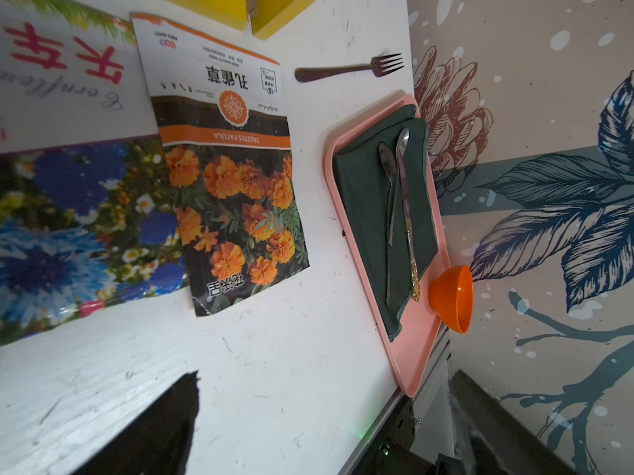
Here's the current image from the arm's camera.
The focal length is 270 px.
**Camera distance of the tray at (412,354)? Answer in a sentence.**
I'd estimate 43.0 cm.

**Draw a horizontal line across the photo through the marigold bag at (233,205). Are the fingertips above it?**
No.

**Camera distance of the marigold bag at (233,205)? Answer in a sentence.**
I'd estimate 19.6 cm.

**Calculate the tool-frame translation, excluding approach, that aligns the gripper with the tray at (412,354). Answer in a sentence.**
The in-plane displacement from the gripper axis to the tray at (412,354) amounts to 14.2 cm to the right and 27.1 cm down.

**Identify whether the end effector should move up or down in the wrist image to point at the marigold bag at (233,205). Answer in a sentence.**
Go up to aim at the marigold bag at (233,205).

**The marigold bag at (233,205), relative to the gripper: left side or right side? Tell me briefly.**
From what I can see, left.

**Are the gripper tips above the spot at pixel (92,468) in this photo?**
Yes.

